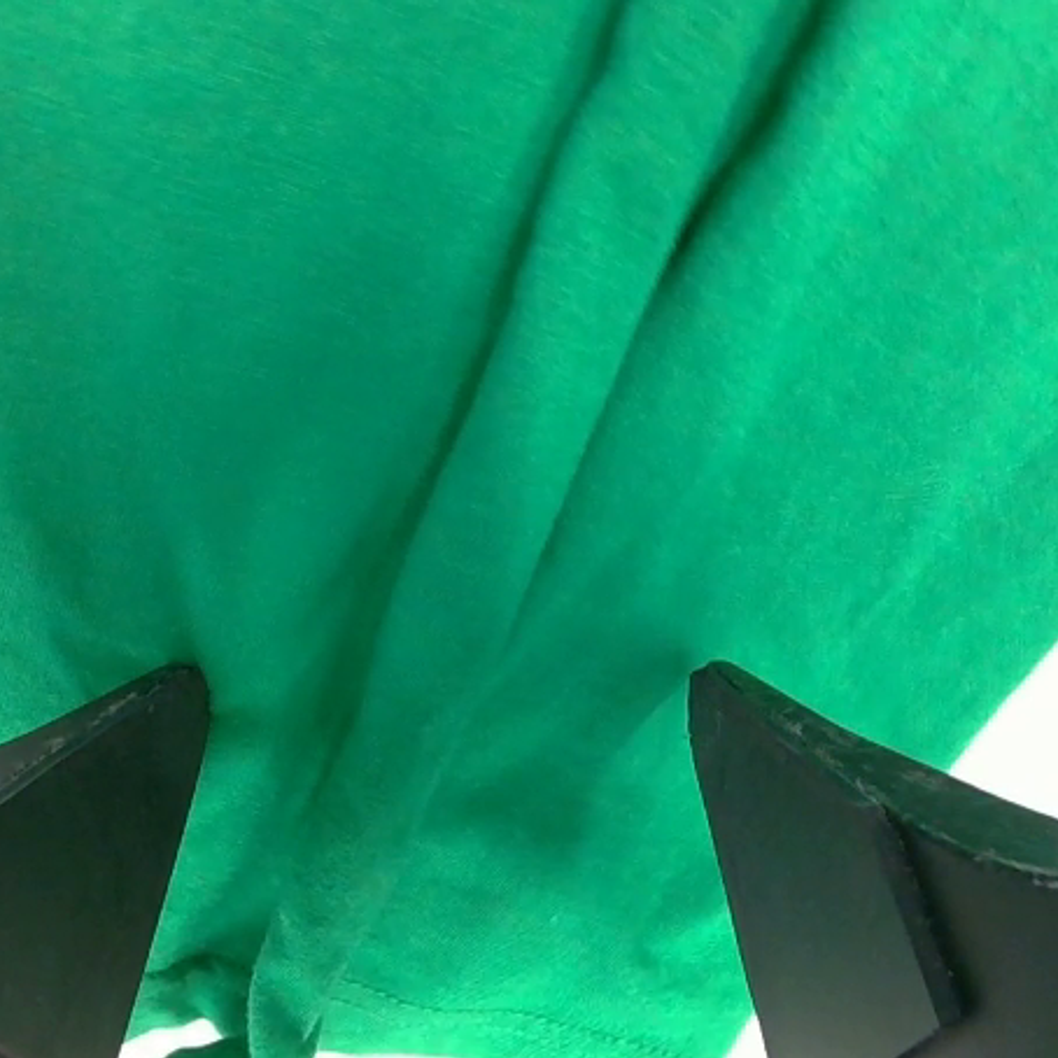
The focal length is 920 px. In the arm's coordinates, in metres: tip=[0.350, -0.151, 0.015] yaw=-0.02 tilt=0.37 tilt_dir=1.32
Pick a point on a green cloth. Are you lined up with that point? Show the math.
Green cloth: at (462, 371)
Spot straight below the gripper: (436, 671)
Error right in the picture ≈ 0.005 m
Error up in the picture ≈ 0.050 m
Picture right, in the arm's axes = (cos(yaw), sin(yaw)) = (cos(-0.02), sin(-0.02)) = (1.000, -0.020)
Picture up, in the arm's axes = (-sin(yaw), cos(yaw)) = (0.020, 1.000)
Move = error right · picture right + error up · picture up = 0.005 · (1.000, -0.020) + 0.050 · (0.020, 1.000) = (0.006, 0.050) m
Goal = tip + move = (0.350, -0.151) + (0.006, 0.050) = (0.356, -0.101) m
Length of the move = √(0.006² + 0.050²) = 0.050 m
Lined up (within 0.02 m)? 0.050 ≥ 0.02, so no
